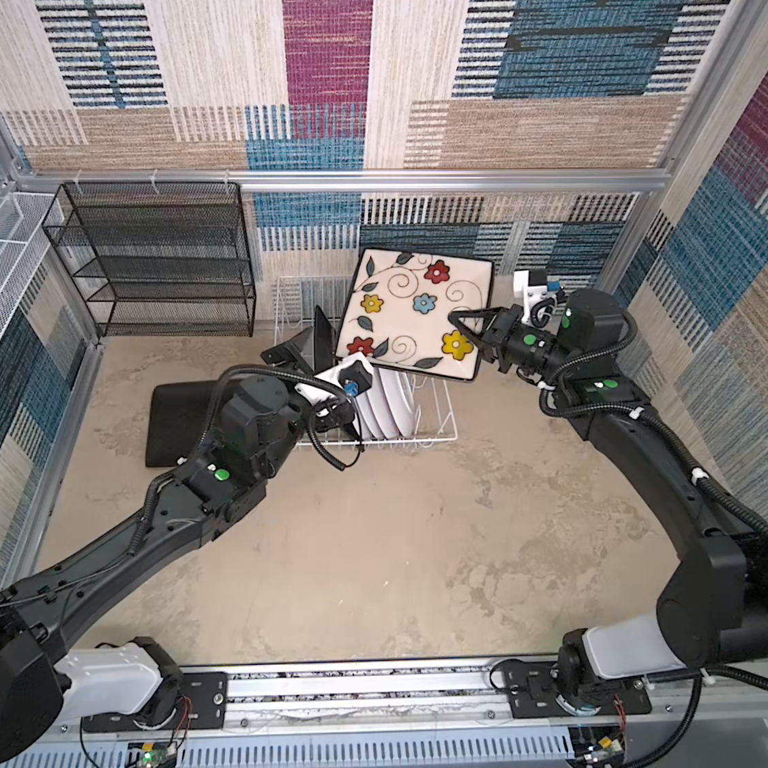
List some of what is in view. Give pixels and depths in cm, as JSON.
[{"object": "black mesh shelf rack", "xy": [155, 258], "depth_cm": 111.7}]
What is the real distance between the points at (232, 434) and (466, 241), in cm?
77.8
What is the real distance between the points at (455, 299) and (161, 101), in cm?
58.3
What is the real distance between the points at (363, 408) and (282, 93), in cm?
54.2
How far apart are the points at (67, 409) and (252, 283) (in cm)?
49.4
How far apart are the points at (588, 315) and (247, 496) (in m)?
0.442
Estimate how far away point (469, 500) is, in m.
0.948
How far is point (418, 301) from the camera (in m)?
0.794
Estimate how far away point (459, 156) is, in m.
0.954
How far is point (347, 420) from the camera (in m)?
0.689
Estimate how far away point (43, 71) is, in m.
0.818
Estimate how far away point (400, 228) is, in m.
1.081
